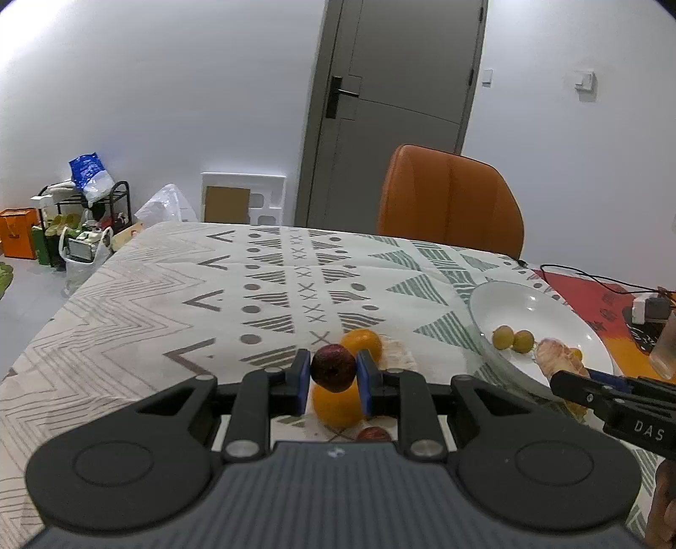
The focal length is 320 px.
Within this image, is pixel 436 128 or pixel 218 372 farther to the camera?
pixel 436 128

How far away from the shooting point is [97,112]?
119.5cm

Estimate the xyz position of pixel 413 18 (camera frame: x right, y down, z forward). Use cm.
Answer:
(41.8, -141.0, 120.1)

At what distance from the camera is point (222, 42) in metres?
1.17

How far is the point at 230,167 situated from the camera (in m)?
1.53

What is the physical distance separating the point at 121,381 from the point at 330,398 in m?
0.17

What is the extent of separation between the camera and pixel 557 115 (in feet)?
2.89

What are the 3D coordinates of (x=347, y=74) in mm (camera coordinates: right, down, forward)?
(60, -1057, 1353)

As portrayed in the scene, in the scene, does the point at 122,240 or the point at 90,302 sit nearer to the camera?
the point at 90,302

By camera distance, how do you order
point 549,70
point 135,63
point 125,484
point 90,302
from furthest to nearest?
point 135,63
point 549,70
point 90,302
point 125,484

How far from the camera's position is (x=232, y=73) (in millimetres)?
1271

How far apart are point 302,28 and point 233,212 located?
106.0cm

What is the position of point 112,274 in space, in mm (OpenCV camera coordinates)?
(-275, -10, 316)

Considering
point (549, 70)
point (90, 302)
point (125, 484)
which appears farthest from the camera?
point (549, 70)

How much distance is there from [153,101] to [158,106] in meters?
0.04

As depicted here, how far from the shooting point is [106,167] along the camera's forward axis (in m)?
1.37

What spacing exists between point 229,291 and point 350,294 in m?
0.14

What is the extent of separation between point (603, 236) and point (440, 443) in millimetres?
1103

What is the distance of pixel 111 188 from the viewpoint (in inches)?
52.59

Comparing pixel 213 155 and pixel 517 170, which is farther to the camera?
pixel 213 155

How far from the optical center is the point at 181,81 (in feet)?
4.06

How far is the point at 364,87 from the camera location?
1396 mm

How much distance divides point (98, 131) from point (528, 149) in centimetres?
221.6
